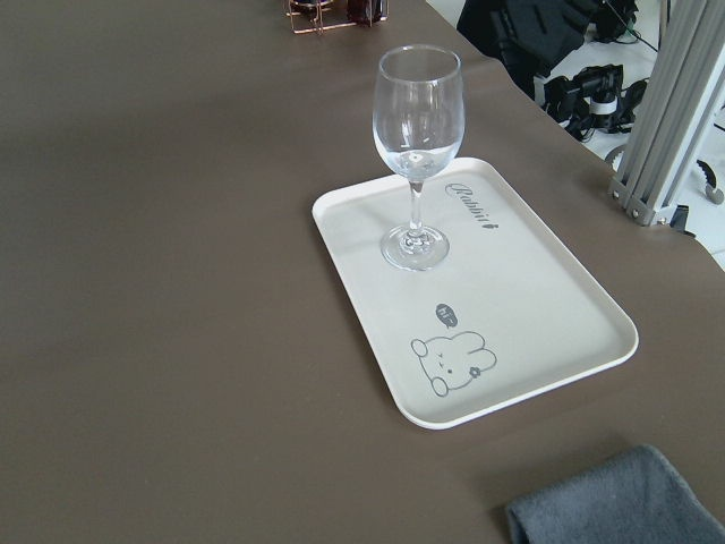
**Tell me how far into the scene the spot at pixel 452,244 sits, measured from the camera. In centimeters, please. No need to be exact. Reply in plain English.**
Depth: 55 cm.

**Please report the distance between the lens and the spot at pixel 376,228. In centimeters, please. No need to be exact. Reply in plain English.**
It's roughly 58 cm from the lens.

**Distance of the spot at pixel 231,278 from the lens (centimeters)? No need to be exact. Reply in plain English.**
54 cm.

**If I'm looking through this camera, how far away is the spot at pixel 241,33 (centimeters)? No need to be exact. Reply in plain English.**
I'd estimate 96 cm.

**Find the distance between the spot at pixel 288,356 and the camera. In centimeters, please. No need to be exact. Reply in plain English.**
Maybe 47 cm.

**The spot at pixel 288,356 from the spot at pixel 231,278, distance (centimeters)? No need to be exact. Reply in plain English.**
Looks like 12 cm.

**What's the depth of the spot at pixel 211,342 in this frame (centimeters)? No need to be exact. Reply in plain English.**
I'd say 48 cm.

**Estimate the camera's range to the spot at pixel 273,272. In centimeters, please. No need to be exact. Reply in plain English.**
54 cm or so.

